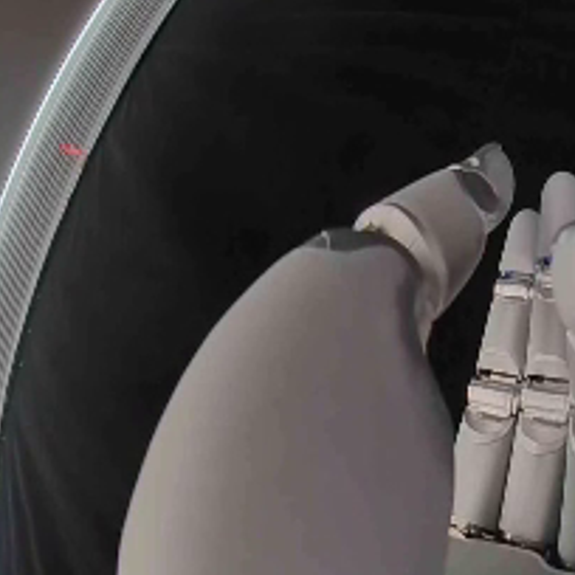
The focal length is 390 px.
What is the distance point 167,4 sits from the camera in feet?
3.663

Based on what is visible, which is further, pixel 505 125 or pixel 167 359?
pixel 167 359

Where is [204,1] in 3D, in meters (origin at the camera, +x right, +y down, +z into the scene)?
(-0.276, -0.635, 1.007)

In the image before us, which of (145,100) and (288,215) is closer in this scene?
(288,215)

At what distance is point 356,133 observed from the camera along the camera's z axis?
1.839 ft

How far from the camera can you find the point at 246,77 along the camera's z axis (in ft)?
2.501

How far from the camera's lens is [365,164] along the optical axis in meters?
0.535

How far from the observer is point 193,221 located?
2.362 ft

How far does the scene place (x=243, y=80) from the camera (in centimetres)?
76.4

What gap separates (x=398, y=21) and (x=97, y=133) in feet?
2.842

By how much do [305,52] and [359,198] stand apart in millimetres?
307

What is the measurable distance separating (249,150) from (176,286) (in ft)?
0.752

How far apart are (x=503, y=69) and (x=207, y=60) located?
67.4 centimetres

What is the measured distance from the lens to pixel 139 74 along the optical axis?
1.067 m

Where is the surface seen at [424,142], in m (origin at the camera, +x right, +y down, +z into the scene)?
(0.179, -0.163, 0.489)

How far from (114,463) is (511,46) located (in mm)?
888

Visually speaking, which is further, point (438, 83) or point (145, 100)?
point (145, 100)

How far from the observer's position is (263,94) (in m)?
0.713

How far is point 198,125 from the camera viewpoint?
802mm

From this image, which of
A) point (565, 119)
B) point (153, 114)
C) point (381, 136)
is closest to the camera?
point (565, 119)

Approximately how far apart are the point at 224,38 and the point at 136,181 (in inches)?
12.95

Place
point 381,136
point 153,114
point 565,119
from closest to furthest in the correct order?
1. point 565,119
2. point 381,136
3. point 153,114

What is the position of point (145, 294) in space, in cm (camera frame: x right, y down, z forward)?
(-27.9, 0.8, 74.9)
